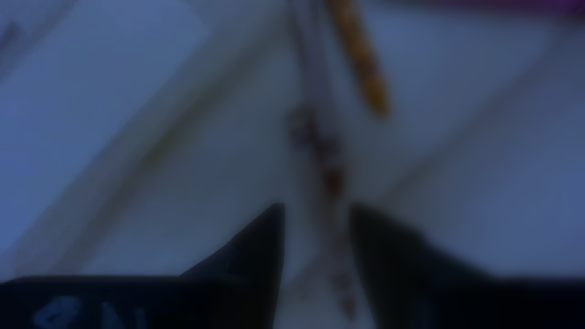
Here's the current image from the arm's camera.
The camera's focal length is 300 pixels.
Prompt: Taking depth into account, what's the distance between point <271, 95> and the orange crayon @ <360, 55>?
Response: They're about 3.7 cm apart.

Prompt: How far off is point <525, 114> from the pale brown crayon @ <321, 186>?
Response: The distance is about 8.9 cm.

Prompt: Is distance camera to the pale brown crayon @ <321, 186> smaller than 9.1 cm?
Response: no

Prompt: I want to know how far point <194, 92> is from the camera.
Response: Looks like 11.5 cm.

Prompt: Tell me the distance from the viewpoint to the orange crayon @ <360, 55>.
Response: That's 11.0 cm.

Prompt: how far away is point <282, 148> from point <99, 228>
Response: Looks like 8.4 cm.

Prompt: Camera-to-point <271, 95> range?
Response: Estimated at 11.6 cm.

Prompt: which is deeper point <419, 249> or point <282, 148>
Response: Looks like point <282, 148>.

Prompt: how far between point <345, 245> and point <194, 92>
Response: They're about 8.8 cm apart.

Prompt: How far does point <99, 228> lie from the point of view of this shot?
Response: Close to 12.2 cm.

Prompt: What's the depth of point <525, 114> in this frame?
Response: Approximately 12.1 cm.

